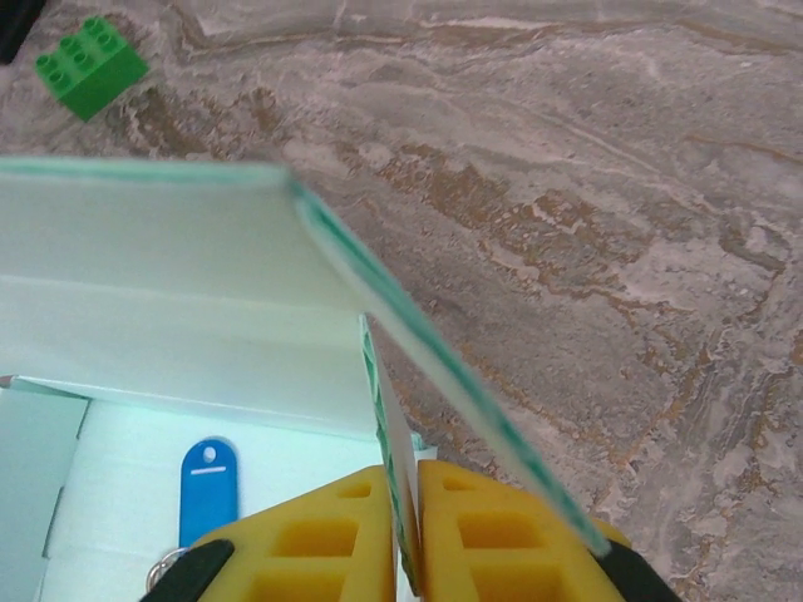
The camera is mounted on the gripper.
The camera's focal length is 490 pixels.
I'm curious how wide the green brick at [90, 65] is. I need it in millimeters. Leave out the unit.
49
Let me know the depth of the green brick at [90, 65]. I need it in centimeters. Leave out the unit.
25.9
